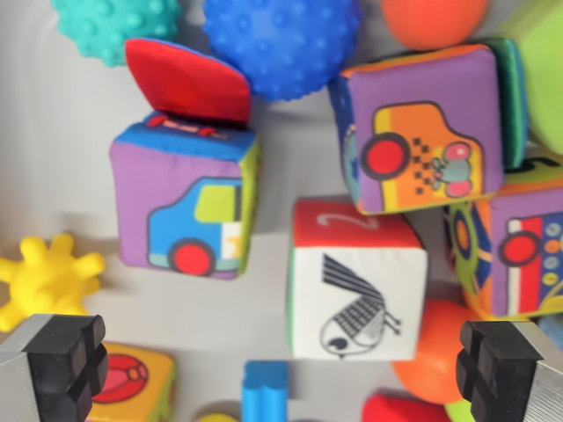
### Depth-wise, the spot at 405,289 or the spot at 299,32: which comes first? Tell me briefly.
The spot at 299,32, I think.

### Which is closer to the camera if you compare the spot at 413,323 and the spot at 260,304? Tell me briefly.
Going with the spot at 413,323.

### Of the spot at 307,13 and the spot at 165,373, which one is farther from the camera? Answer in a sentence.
The spot at 165,373 lies farther out.

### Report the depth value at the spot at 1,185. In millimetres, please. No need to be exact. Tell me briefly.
About 320 mm from the camera.

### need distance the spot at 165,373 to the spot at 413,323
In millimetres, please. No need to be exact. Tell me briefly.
~197 mm

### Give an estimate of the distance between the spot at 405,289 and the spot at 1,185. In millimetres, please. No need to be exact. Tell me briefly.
Around 286 mm.

